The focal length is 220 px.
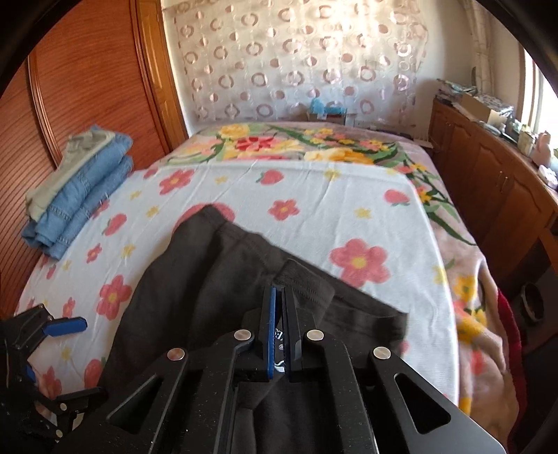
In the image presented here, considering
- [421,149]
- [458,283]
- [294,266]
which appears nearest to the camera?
[294,266]

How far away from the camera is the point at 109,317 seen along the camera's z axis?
0.574 feet

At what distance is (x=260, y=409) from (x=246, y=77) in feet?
6.616

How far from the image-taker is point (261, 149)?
0.968 metres

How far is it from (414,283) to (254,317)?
0.163 metres

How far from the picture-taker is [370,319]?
0.146 m

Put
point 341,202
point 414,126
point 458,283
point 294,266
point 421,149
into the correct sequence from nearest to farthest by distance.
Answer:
point 294,266, point 341,202, point 458,283, point 421,149, point 414,126

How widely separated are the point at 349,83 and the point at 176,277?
183.3cm

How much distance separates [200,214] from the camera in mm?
243

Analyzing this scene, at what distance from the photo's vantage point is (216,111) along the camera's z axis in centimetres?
175.2

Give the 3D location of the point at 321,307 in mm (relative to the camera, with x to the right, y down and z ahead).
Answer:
(31, 48, 150)

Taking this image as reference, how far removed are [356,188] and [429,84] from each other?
1803 mm

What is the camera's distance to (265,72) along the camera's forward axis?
1.413 metres

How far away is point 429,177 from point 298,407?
956 millimetres

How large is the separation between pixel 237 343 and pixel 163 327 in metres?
0.124

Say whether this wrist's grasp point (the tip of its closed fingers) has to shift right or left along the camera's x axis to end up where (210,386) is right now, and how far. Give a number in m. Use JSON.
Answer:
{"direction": "left", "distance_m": 0.020}

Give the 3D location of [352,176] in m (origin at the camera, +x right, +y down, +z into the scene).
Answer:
(0.108, -0.092, 0.295)

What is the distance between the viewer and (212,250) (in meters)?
0.207

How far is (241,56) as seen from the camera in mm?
1319

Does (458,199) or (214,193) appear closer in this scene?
(214,193)

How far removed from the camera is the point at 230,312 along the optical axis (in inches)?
6.16

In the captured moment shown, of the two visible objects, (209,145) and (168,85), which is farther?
(168,85)

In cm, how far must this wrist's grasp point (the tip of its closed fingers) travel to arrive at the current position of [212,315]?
5.9

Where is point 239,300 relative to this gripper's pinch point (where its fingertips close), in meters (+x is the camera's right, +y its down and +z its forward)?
(-0.031, 0.010, 0.033)

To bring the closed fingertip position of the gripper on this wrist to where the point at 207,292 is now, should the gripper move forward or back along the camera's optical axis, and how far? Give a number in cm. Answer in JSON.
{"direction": "forward", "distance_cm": 3.6}

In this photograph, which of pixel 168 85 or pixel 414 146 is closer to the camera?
pixel 414 146

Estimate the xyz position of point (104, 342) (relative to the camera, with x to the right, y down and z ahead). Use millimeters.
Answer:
(-178, 106, 154)
